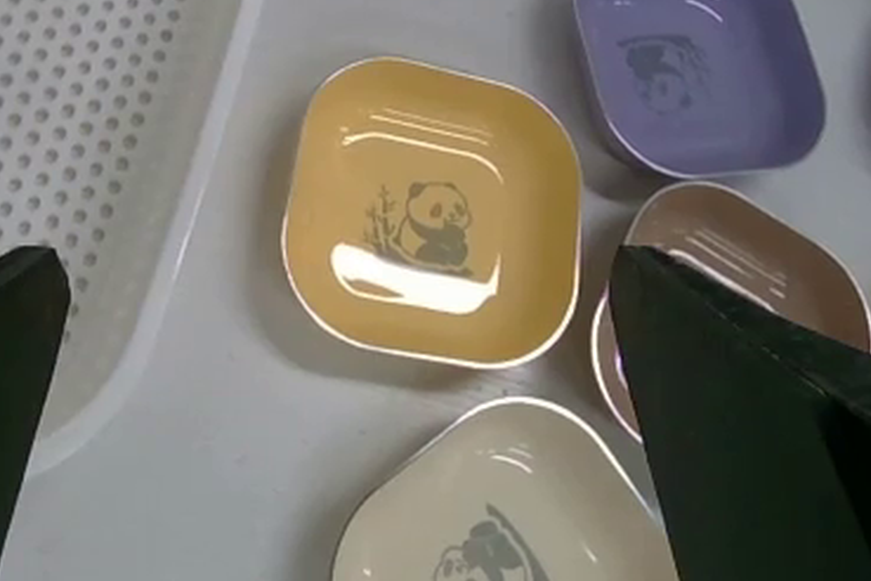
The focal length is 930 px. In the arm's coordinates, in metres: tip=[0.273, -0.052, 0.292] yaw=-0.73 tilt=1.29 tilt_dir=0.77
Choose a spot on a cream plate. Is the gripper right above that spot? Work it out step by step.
Cream plate: pixel (501, 577)
Going straight down, the gripper lands at: (199, 442)
Gap right in the picture ≈ 0.138 m
Gap up in the picture ≈ -0.055 m
Picture right, in the arm's axes = (cos(yaw), sin(yaw)) = (cos(-0.73), sin(-0.73)) = (0.745, -0.667)
Picture up, in the arm's axes = (-sin(yaw), cos(yaw)) = (0.667, 0.745)
Move = gap right · picture right + gap up · picture up = 0.138 · (0.745, -0.667) + (-0.055) · (0.667, 0.745) = (0.066, -0.133) m
Goal = tip + move = (0.273, -0.052) + (0.066, -0.133) = (0.339, -0.185) m
Distance to move = √(0.066² + (-0.133)²) = 0.148 m
Lined up (within 0.02 m)? 0.148 ≥ 0.02, so no
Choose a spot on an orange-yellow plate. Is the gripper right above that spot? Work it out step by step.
Orange-yellow plate: pixel (435, 187)
Going straight down, the gripper lands at: (199, 442)
Gap right in the picture ≈ 0.109 m
Gap up in the picture ≈ 0.127 m
Picture right, in the arm's axes = (cos(yaw), sin(yaw)) = (cos(-0.73), sin(-0.73)) = (0.745, -0.667)
Picture up, in the arm's axes = (-sin(yaw), cos(yaw)) = (0.667, 0.745)
Move = gap right · picture right + gap up · picture up = 0.109 · (0.745, -0.667) + 0.127 · (0.667, 0.745) = (0.166, 0.022) m
Goal = tip + move = (0.273, -0.052) + (0.166, 0.022) = (0.439, -0.030) m
Distance to move = √(0.166² + 0.022²) = 0.167 m
Lined up (within 0.02 m)? 0.167 ≥ 0.02, so no
